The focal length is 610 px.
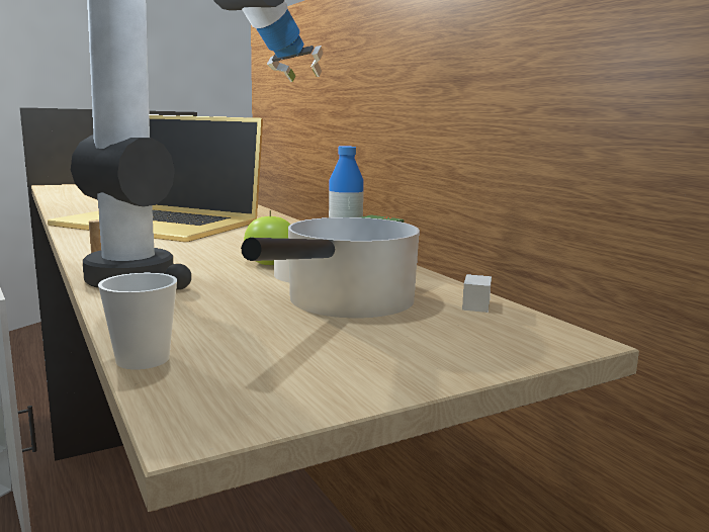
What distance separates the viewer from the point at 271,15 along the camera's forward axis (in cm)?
102.8

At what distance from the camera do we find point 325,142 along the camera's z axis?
68.13 inches

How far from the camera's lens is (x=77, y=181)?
84.2 cm

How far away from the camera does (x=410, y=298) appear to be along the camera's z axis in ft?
2.558

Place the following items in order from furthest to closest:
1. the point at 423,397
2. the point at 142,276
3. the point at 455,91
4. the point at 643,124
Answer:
the point at 455,91 > the point at 643,124 > the point at 142,276 > the point at 423,397

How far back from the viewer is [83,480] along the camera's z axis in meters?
2.019

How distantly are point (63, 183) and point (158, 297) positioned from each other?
159.8cm

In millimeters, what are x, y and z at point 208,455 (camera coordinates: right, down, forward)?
(-103, 134, 438)

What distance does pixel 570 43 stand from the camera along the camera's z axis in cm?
95.6

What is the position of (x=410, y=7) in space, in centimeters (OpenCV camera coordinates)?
(12.0, -55.8, 131.7)

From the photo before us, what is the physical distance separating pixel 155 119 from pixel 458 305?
3.140 ft

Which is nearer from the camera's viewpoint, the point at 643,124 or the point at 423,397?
the point at 423,397

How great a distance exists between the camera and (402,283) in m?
0.755

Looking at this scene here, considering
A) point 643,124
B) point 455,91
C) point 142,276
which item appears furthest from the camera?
point 455,91

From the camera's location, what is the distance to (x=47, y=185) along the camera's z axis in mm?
1920

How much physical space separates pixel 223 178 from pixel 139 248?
547 millimetres

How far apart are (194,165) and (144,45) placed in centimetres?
59.6

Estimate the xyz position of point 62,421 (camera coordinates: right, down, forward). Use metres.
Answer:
(-0.997, 0.529, 2.111)

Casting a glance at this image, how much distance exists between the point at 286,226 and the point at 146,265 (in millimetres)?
226

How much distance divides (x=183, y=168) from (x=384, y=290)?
83.5 cm

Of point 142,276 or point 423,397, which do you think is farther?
point 142,276

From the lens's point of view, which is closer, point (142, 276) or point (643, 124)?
point (142, 276)

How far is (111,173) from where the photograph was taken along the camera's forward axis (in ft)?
2.602
